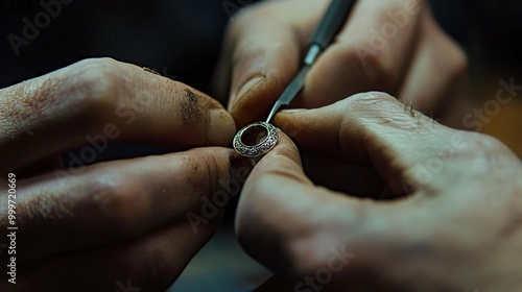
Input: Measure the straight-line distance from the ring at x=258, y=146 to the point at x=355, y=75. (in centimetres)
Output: 10 cm
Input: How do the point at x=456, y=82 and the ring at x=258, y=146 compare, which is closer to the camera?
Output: the ring at x=258, y=146
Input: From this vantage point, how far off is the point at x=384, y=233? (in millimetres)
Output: 251 mm
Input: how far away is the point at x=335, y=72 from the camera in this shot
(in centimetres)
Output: 40 cm
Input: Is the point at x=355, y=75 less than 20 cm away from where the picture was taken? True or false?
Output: false
